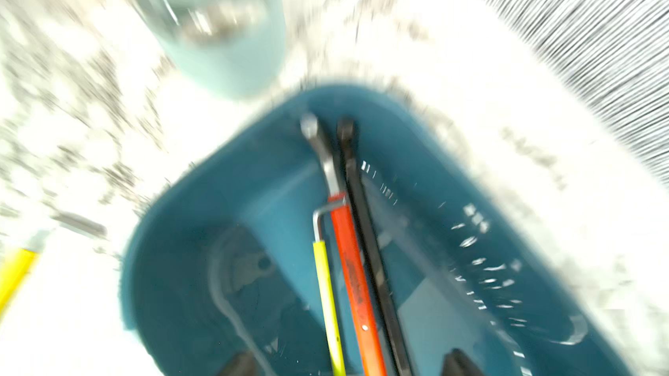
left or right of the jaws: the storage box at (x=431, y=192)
To center on the storage box at (x=431, y=192), the arm must translate right.
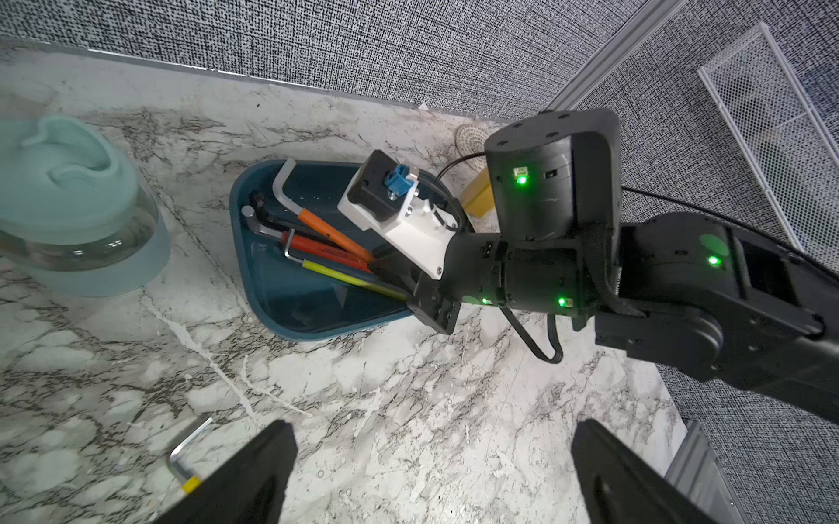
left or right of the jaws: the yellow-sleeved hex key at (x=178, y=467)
To center on the yellow-sleeved hex key at (x=178, y=467), the arm must translate left.
